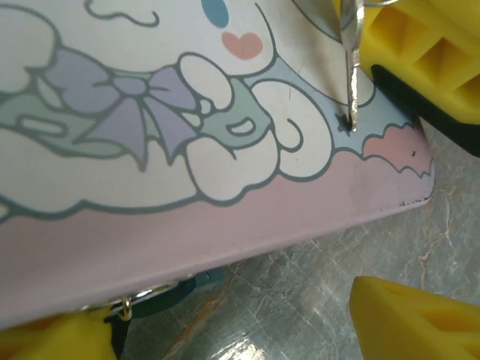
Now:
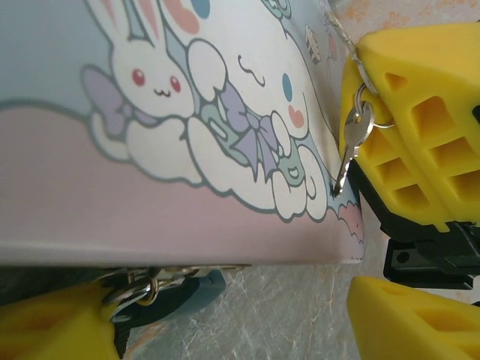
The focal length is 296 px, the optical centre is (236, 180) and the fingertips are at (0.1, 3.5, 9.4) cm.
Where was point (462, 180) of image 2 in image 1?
out of view
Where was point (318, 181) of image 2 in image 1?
[307, 121]
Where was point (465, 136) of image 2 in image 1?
out of view
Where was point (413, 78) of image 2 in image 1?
out of view
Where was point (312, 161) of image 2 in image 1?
[290, 96]
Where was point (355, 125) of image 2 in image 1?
[346, 18]
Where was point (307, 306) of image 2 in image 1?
[412, 244]
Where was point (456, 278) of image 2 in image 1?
out of view
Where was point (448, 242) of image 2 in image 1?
out of view
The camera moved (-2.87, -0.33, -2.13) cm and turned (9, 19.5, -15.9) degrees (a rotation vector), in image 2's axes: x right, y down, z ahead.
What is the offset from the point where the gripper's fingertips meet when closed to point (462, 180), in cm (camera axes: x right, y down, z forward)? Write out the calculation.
In image 1: out of view, so can't triangulate
Depth ≈ 8.9 cm
Right of the camera = (x - centre x) · depth / focal length = (462 - 236) · 8.9 / 296 = 6.8 cm
Down from the camera = (y - centre y) · depth / focal length = (180 - 180) · 8.9 / 296 = 0.0 cm
Offset = (right, down, depth) - fingertips = (6.8, 0.0, 8.9) - (0.1, 3.5, 9.4) = (6.7, -3.5, -0.5) cm
Would the fingertips close on that exact spot? no
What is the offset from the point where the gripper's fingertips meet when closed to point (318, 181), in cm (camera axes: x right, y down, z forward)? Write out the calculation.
In image 1: (307, 121)
Lens distortion: small
Corrected for the turn = (307, 121) rotated by (-9, -19.5, 15.9) degrees = (212, 176)
Parallax in x = 212 - 318 = -106 px
Pixels from centre = 212 - 236 = -24 px
Depth = (focal length · move right - pixels from centre · move ahead) / parallax = (296 · (-2.87) - (-24) · (-2.13)) / (-106) = (-849.52 - 51.12) / (-106) = -900.64 / (-106) = 8.5 cm
Right of the camera = (x - centre x) · depth / focal length = (318 - 236) · 8.5 / 296 = 2.4 cm
Down from the camera = (y - centre y) · depth / focal length = (181 - 180) · 8.5 / 296 = 0.0 cm
Offset = (right, down, depth) - fingertips = (2.4, 0.0, 8.5) - (0.1, 3.5, 9.4) = (2.3, -3.5, -0.9) cm
Would the fingertips close on that exact spot? no
